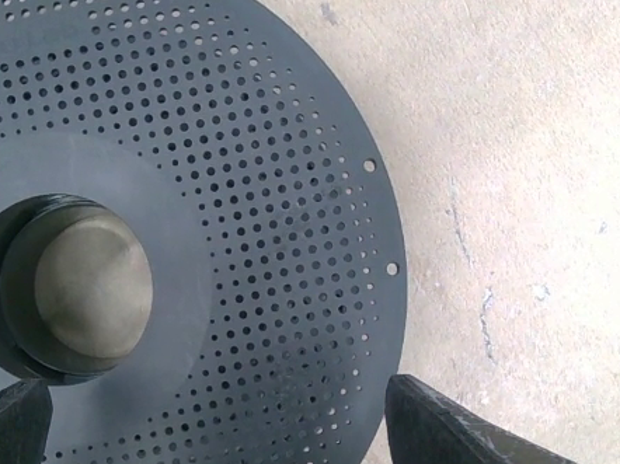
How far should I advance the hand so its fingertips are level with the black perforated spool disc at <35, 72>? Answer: It's 0.077 m.
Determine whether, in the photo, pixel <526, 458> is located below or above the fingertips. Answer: In the photo, pixel <526, 458> is below the fingertips.
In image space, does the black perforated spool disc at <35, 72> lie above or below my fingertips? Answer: The black perforated spool disc at <35, 72> appears above the fingertips in the picture.
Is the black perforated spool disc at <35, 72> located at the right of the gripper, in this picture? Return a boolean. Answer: False
